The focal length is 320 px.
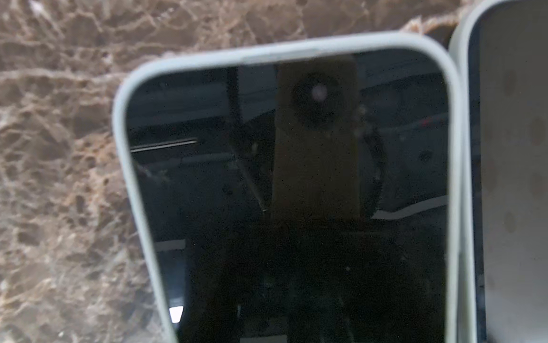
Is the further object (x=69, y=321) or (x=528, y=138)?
(x=69, y=321)

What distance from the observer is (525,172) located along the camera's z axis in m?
0.083

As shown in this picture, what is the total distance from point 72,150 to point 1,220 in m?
0.035

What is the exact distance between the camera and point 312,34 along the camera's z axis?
10.0cm

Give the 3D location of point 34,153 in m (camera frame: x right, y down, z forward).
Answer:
(-0.077, -0.005, 0.118)

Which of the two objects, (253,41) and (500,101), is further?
(253,41)

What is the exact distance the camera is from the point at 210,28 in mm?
105

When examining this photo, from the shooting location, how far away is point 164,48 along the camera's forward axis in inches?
4.26

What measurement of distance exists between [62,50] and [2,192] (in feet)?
0.161

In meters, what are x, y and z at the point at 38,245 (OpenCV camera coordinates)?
(-0.079, 0.024, 0.120)

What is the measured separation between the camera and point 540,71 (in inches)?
3.15

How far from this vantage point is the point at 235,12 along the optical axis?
0.104 meters

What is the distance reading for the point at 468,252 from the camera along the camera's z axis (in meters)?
0.087

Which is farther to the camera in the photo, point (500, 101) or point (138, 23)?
point (138, 23)

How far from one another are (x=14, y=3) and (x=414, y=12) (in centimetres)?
12.2

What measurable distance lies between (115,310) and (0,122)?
0.068 metres

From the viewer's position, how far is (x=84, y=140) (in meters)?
0.115

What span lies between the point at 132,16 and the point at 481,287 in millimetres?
133

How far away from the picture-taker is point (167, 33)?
10.8 cm

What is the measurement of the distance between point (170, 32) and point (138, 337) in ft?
0.319

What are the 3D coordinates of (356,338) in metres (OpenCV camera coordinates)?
(0.024, 0.045, 0.086)
